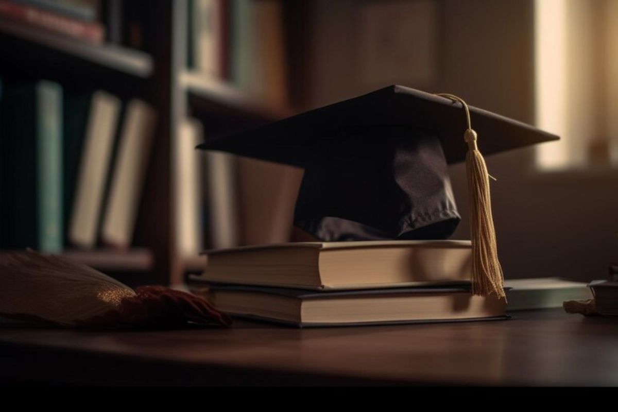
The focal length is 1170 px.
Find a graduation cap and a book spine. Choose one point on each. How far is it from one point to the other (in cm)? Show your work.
Graduation cap: at (390, 167), depth ≈ 105.2 cm
Book spine: at (50, 166), depth ≈ 164.6 cm
Difference in the image plane ≈ 43.9 cm
Depth difference = 164.6 - 105.2 = 59.4 cm
Straight-line distance = sqrt(difference in the image plane^2 + depth difference^2) = sqrt(43.9^2 + 59.4^2) = 73.9 cm
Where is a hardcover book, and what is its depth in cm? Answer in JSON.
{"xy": [356, 304], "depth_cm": 96.6}
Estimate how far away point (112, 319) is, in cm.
93.6
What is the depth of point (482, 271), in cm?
98.5
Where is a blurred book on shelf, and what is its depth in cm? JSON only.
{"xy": [93, 169], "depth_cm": 172.8}
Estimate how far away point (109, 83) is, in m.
1.833
